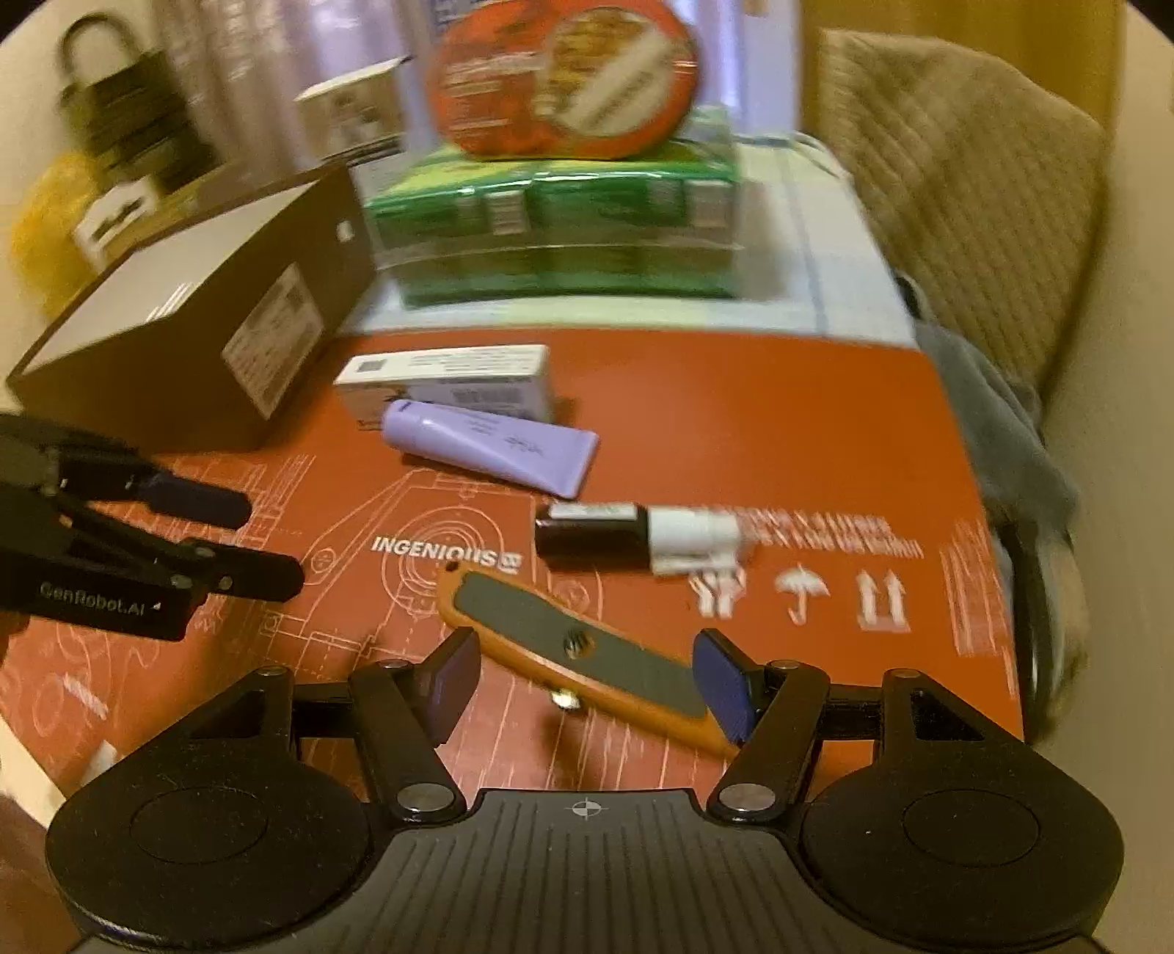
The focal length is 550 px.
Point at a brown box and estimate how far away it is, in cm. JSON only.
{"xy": [193, 339], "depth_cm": 25.2}
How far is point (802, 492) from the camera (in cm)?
24.9
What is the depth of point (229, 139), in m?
1.327
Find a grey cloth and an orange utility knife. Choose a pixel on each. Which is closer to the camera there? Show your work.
Grey cloth: at (1021, 481), depth ≈ 49.8 cm
Orange utility knife: at (536, 637), depth ≈ 19.9 cm
Depths: 19.9 < 49.8
Closer to the camera: orange utility knife
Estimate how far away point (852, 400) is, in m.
0.284
